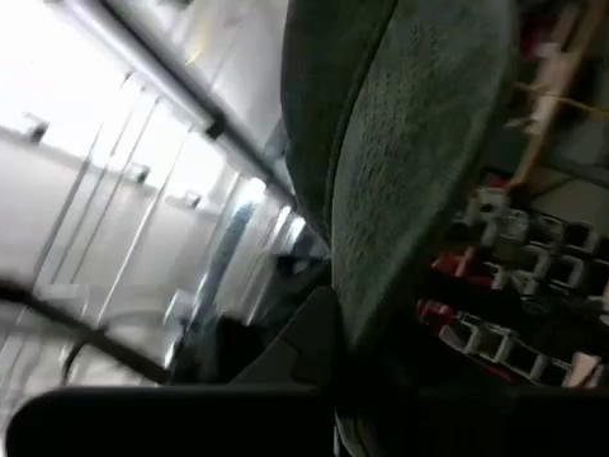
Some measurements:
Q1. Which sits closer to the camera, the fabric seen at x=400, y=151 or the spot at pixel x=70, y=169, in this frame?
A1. fabric seen at x=400, y=151

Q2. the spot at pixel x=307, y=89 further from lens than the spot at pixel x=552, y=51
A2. no

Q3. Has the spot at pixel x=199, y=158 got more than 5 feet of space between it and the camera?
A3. yes

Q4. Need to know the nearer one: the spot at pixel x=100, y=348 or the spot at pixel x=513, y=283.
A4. spot at pixel x=100, y=348

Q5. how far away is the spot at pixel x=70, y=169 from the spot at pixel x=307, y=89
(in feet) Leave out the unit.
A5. 8.8

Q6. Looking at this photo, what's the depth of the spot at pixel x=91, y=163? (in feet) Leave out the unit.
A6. 8.3

